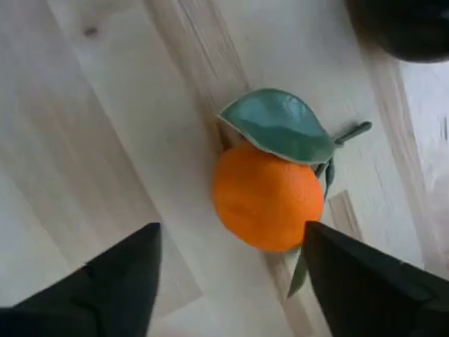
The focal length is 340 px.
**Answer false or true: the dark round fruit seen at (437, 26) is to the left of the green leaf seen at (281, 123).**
false

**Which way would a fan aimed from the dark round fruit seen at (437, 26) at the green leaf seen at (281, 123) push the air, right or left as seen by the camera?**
left

